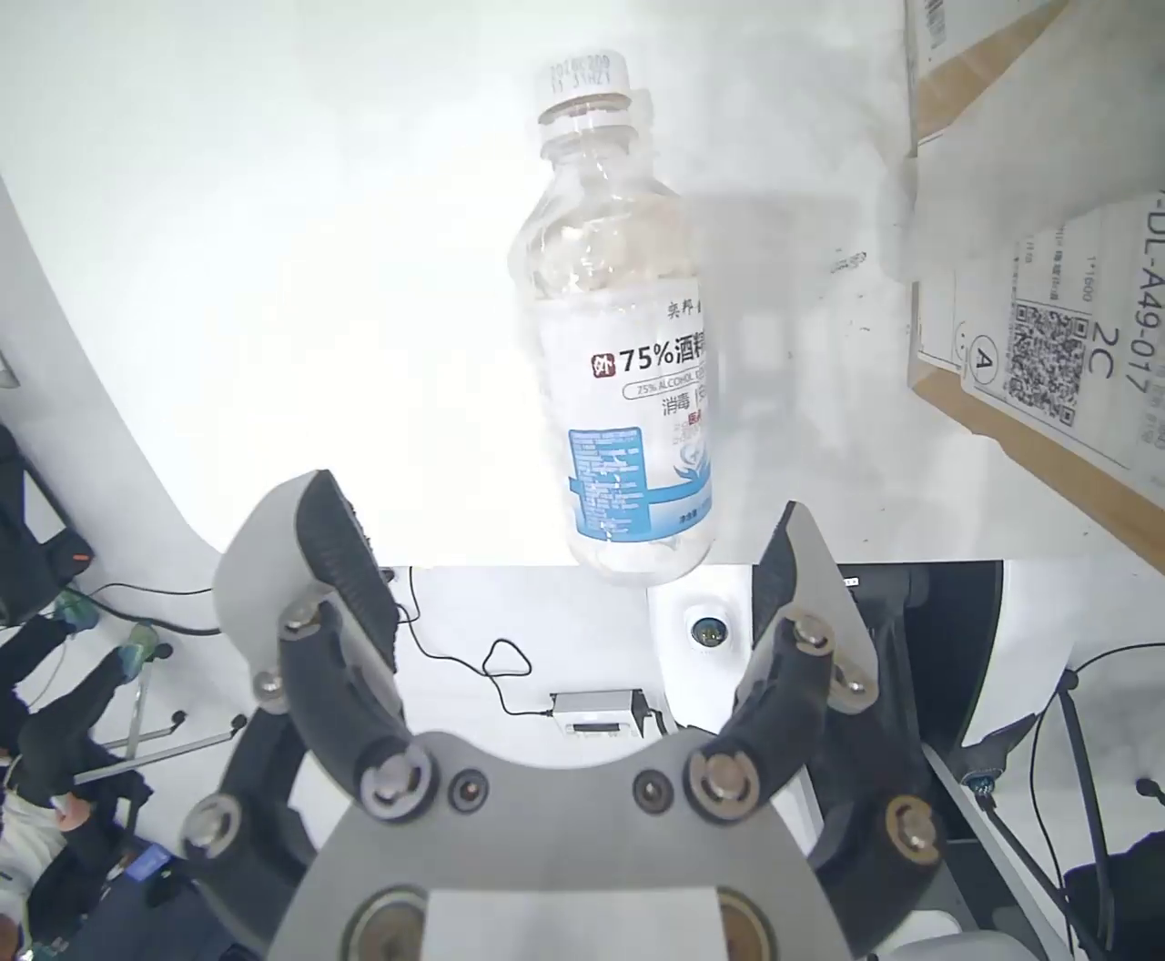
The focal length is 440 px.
### Which side of the image centre has room free of the brown box located at column 944, row 91, right or left?
Left

### Which direction, right or left, would you tug the cardboard box located at column 1005, row 338 to get it farther from the middle of the image?
Right

